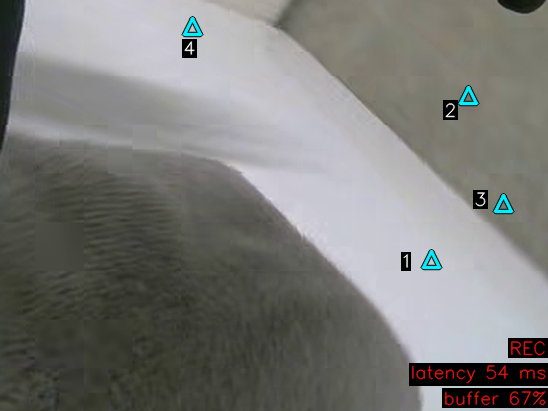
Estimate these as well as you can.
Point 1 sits 21.3 inches from the camera.
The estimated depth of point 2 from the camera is 30.1 inches.
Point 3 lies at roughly 28.8 inches from the camera.
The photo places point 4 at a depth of 27.9 inches.
